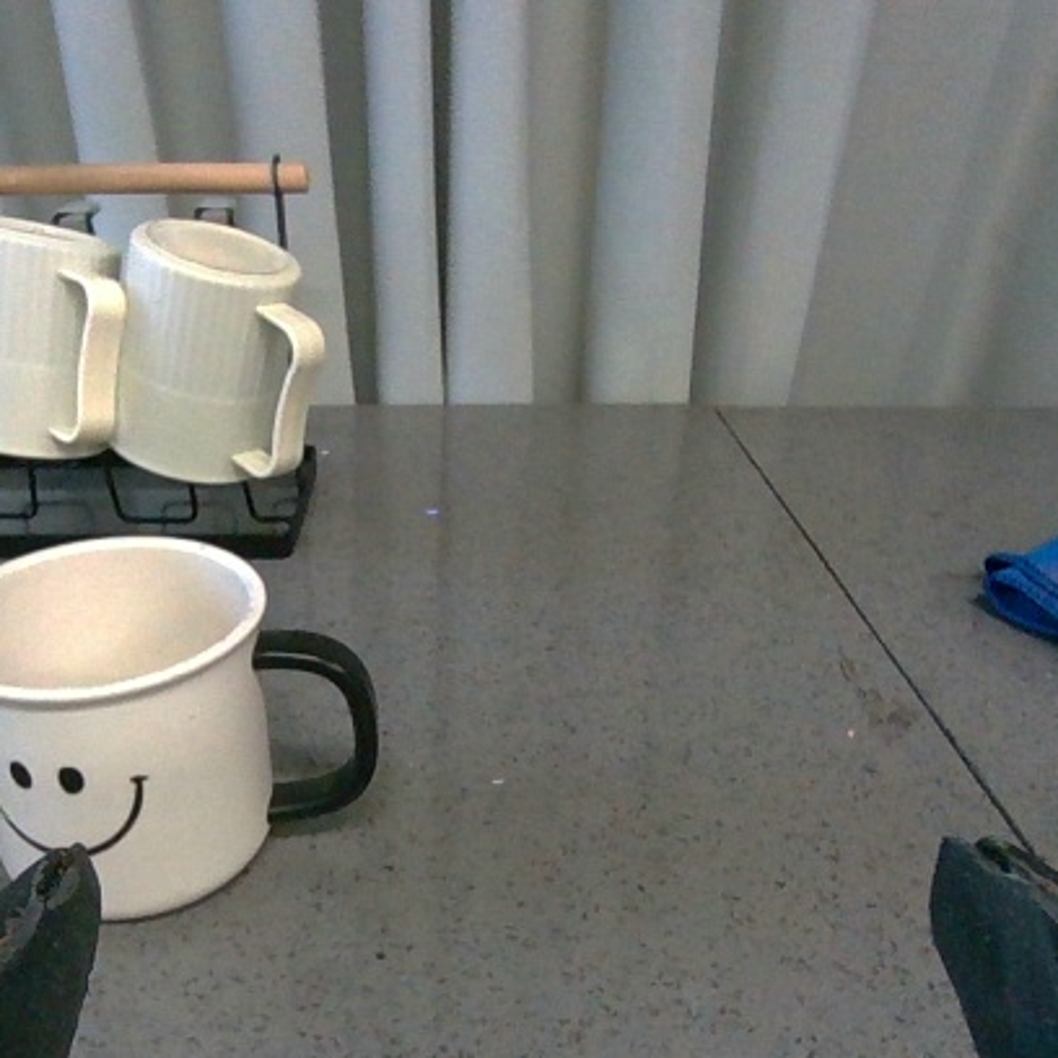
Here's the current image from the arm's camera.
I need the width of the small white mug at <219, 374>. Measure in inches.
Just about 3.5 in.
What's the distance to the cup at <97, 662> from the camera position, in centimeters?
The camera is 35.1 cm from the cup at <97, 662>.
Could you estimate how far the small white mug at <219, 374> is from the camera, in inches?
About 18.0 in.
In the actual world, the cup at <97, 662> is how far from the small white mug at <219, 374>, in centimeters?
It comes to 16.6 cm.
